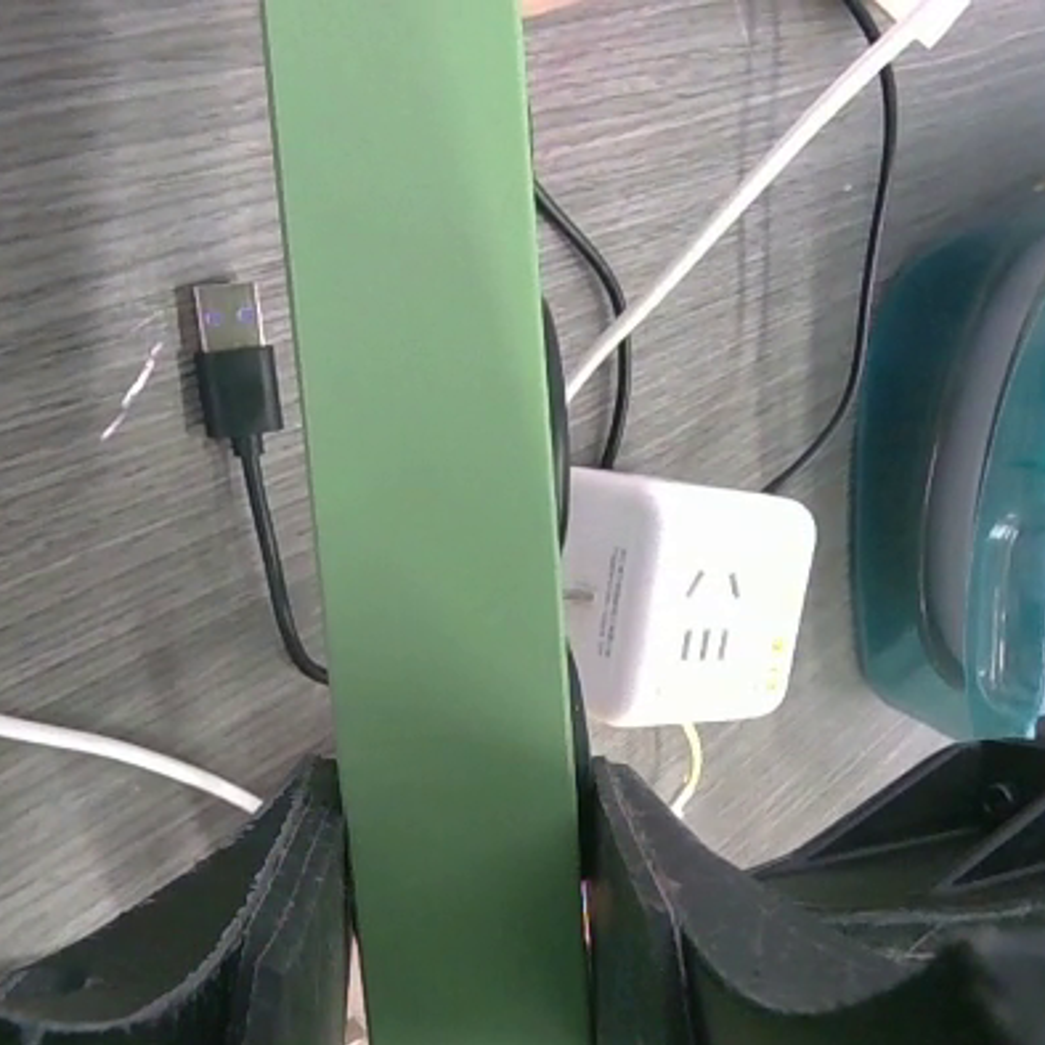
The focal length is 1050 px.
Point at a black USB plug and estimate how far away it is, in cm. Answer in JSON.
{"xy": [234, 369], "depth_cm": 20.0}
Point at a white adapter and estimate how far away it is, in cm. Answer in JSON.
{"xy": [682, 576], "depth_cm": 23.6}
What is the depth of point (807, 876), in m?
0.165
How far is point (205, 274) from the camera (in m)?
0.199
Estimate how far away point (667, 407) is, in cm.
30.6
